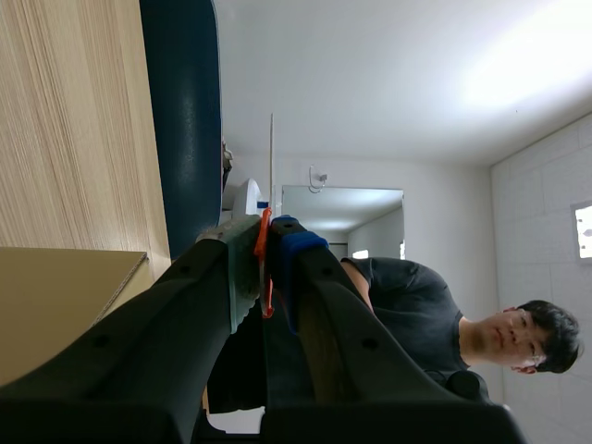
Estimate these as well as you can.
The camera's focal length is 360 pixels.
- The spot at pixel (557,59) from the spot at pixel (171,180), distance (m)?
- 1.617 meters.
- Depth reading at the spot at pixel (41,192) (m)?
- 0.262 meters.
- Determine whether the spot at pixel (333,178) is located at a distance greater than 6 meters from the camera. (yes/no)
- No.
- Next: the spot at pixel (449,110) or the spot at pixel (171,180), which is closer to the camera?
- The spot at pixel (171,180).
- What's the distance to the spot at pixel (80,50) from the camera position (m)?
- 0.306 meters.
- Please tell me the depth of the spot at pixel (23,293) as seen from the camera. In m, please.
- 0.164 meters.
